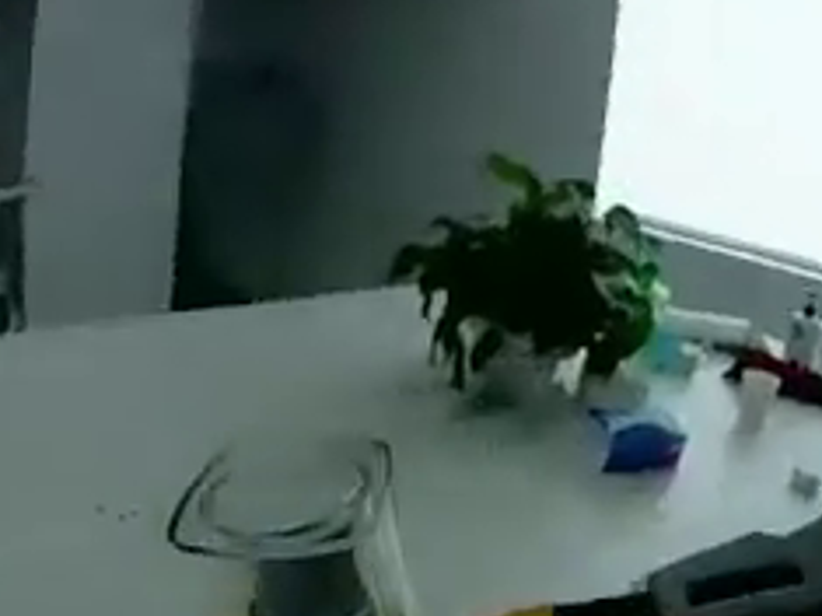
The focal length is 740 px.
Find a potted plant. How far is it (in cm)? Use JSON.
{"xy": [536, 285], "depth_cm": 101.3}
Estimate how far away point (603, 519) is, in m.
0.773
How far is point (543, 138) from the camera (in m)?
2.677
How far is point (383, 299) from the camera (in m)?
1.618
